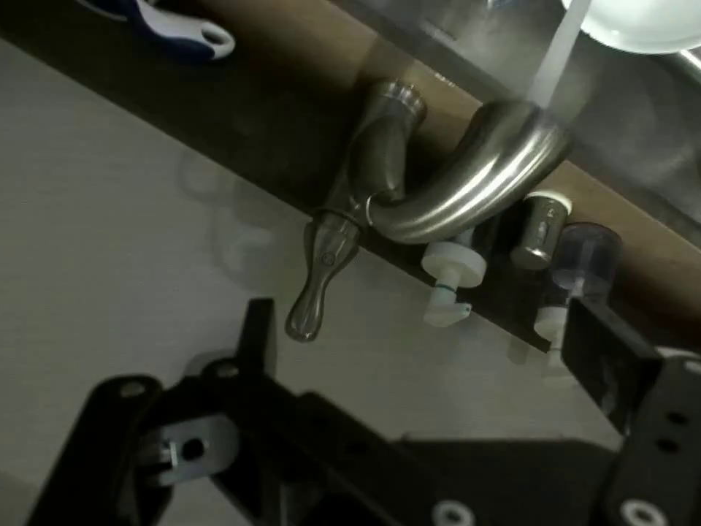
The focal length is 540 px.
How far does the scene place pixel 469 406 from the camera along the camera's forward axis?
0.597 m

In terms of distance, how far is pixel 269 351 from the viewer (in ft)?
0.448

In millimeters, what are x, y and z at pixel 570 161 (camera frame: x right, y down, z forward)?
(207, -96, 517)

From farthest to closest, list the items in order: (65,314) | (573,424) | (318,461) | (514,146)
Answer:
(573,424), (65,314), (514,146), (318,461)

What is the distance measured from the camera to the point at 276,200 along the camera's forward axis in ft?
1.795

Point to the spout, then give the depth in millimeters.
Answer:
(473, 185), 284 millimeters

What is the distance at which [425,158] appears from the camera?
580 mm

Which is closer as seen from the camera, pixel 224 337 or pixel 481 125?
pixel 481 125

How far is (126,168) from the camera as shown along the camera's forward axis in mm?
504

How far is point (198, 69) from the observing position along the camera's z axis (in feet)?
1.787

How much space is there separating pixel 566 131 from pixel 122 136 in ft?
1.343

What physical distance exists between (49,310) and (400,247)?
0.334m

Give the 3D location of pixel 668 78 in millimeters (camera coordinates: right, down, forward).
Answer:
(337, -196, 590)

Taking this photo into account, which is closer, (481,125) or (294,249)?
(481,125)

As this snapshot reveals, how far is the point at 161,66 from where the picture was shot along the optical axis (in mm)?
534

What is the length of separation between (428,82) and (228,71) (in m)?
0.210

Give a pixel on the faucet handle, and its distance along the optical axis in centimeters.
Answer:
(322, 272), 42.2 centimeters

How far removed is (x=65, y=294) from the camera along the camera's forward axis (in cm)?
46.8

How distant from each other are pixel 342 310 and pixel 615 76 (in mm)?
369
